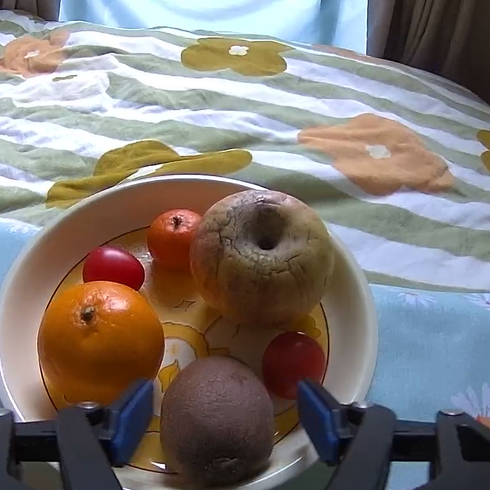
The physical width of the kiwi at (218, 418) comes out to 5 cm.
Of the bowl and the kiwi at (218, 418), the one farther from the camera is the bowl.
